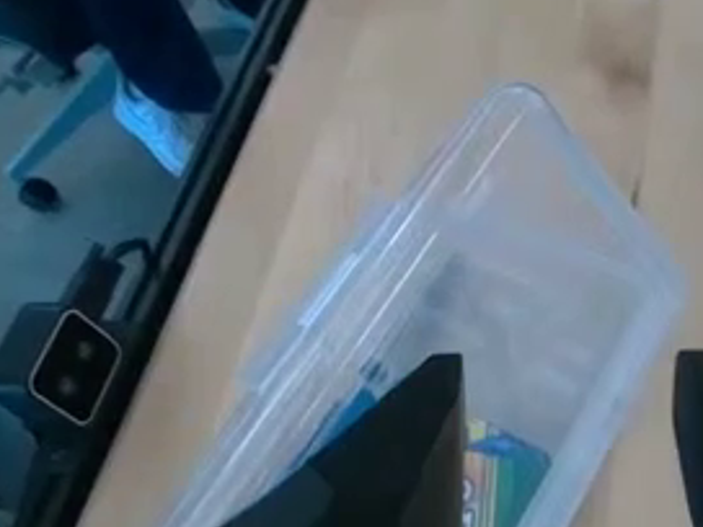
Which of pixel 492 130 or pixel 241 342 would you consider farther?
pixel 241 342

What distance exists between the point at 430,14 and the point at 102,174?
134.6 centimetres

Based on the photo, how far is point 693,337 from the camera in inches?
14.31

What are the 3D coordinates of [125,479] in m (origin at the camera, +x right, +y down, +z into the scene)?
(-0.102, 0.100, 0.416)

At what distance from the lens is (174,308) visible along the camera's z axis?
1.527 ft

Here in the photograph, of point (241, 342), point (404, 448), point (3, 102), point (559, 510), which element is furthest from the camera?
point (3, 102)

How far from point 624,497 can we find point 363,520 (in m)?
0.302

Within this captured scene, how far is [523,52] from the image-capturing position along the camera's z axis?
49.7cm

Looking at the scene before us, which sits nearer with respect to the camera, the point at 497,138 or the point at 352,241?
the point at 497,138

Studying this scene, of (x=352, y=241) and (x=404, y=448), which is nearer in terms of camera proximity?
(x=404, y=448)

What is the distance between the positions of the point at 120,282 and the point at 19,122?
1624mm

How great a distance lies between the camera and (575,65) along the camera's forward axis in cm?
47.7

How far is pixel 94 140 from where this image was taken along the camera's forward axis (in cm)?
185.1

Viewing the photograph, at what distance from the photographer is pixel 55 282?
163.4 cm

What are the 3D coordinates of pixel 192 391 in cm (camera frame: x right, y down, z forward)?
(-7.5, 6.2, 43.2)

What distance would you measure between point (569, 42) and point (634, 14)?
0.044 m

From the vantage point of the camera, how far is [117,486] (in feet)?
1.360

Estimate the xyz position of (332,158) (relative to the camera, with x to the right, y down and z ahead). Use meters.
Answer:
(-0.009, -0.060, 0.492)

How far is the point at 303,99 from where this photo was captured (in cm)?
52.8

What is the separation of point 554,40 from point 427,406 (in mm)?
448

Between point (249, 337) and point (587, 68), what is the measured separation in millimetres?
242

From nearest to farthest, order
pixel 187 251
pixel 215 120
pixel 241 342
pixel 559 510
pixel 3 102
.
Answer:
1. pixel 559 510
2. pixel 241 342
3. pixel 187 251
4. pixel 215 120
5. pixel 3 102

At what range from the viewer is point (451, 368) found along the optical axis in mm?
98
